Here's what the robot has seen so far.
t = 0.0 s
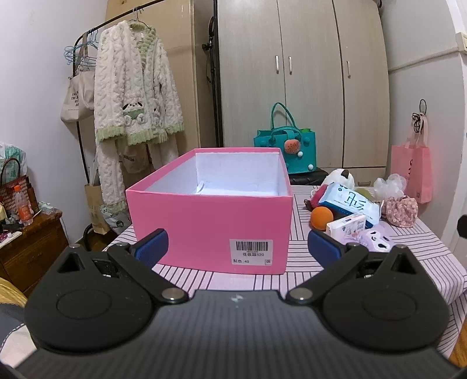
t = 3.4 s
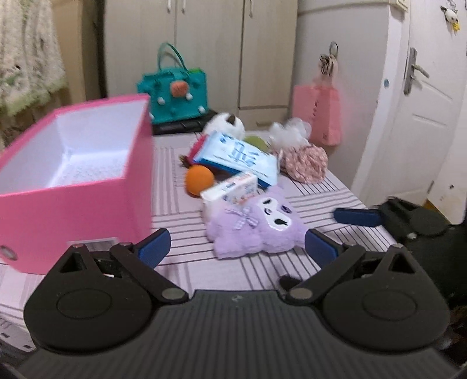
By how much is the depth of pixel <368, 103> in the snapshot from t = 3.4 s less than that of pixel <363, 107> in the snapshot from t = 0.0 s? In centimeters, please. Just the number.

35.3

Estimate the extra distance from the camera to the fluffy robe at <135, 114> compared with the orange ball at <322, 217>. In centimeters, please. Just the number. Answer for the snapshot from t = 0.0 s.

55.4

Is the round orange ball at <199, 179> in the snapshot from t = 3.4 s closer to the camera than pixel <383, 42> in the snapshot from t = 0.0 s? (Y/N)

Y

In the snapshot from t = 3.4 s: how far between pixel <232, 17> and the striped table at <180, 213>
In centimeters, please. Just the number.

108.8

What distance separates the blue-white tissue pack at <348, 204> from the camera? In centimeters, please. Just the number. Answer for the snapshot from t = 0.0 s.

36.0

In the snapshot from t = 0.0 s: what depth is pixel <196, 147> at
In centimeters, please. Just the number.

134.9

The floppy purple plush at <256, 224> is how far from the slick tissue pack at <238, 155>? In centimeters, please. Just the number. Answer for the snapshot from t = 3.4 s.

14.2

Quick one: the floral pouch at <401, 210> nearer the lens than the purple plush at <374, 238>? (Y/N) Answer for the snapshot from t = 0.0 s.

N

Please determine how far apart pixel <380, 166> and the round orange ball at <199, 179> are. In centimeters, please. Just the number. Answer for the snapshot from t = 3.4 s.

96.4

